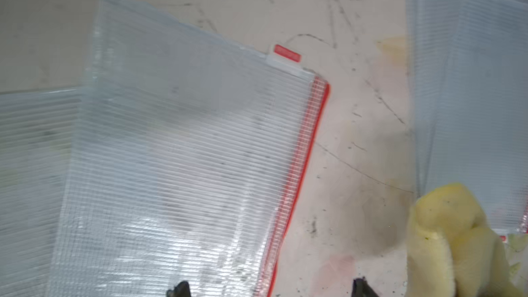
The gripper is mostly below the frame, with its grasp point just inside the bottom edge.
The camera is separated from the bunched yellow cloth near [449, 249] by 147 mm.
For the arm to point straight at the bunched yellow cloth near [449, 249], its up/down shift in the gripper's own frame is 24 mm down.
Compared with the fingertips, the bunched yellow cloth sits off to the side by 116 mm to the right.
